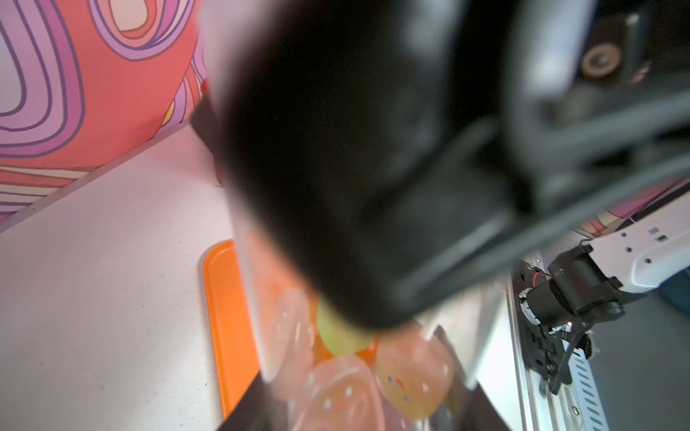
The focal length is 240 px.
> Estimate the real-world distance between the surface at column 199, row 358 and the surface at column 103, row 380. Reply in plain English.
Going straight from the surface at column 199, row 358 to the surface at column 103, row 380 covers 0.084 meters.
> Distance of the surface at column 617, row 278 from camera < 0.2 meters?
no
> Depth estimate for the surface at column 549, row 355, please. Reply in plain English.
Relative to the camera, the surface at column 549, row 355 sits at a depth of 0.371 meters.
> how far away is the surface at column 617, row 278 from the surface at column 133, row 222
Reply in plain English.
The direct distance between the surface at column 133, row 222 and the surface at column 617, row 278 works out to 0.651 meters.
